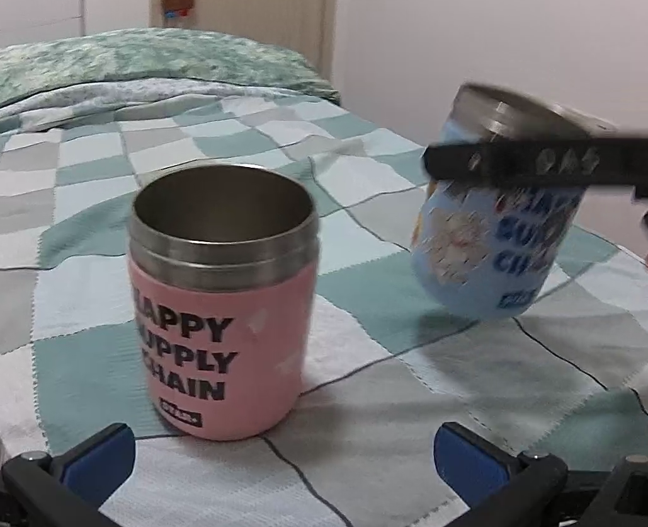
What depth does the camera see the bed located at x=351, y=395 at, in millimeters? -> It's 244 mm away.
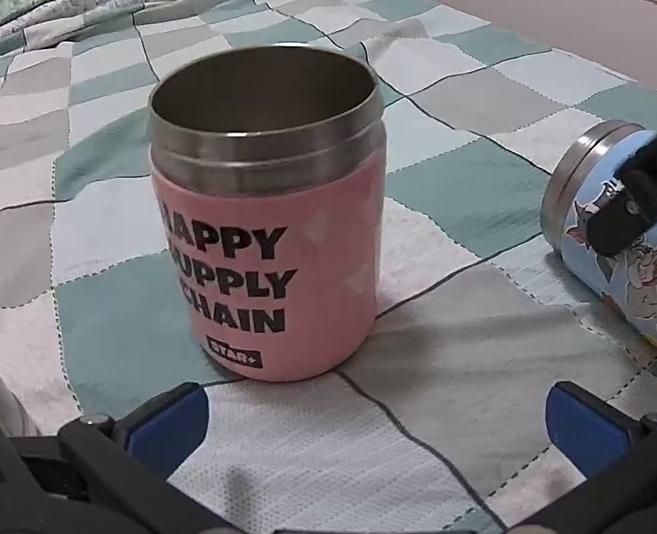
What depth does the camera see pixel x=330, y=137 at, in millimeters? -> It's 145 mm away.
